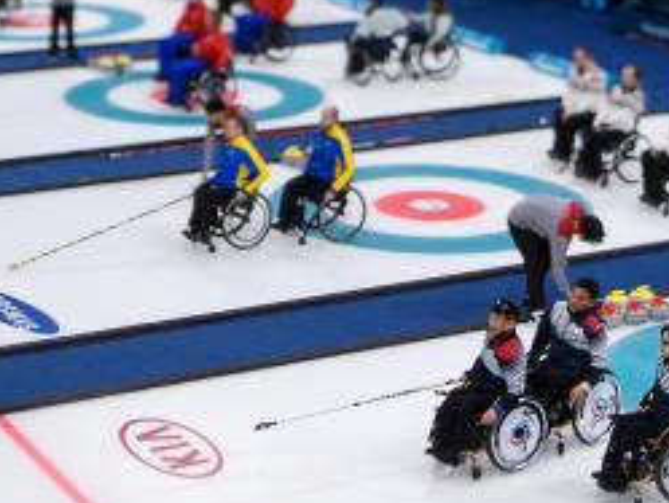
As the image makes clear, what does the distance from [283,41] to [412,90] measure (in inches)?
104

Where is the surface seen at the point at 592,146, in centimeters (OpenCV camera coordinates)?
(297, -121, 2164)

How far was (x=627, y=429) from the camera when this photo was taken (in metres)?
13.2

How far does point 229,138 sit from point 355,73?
26.5ft

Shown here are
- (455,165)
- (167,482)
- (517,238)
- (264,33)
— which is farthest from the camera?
(264,33)

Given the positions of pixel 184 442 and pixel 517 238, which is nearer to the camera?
pixel 184 442

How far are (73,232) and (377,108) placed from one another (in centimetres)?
689

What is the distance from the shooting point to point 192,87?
80.4 feet

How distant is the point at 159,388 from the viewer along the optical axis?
1549 cm

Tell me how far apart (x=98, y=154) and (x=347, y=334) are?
6781 millimetres

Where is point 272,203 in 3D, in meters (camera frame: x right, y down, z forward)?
(-0.69, -0.54, 20.80)

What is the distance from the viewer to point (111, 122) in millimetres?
24176

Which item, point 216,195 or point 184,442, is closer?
point 184,442

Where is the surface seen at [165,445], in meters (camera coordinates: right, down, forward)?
(-1.30, 1.49, 14.34)

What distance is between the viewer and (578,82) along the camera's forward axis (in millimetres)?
22244

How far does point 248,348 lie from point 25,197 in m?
5.24

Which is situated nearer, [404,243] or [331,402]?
[331,402]

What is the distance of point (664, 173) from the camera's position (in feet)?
67.6

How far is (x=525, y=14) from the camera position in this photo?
3269 cm

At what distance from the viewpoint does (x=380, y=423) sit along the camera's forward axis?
1489cm

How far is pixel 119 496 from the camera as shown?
13.4 metres

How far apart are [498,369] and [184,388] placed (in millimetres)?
3052

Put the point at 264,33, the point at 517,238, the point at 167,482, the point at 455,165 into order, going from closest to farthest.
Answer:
1. the point at 167,482
2. the point at 517,238
3. the point at 455,165
4. the point at 264,33
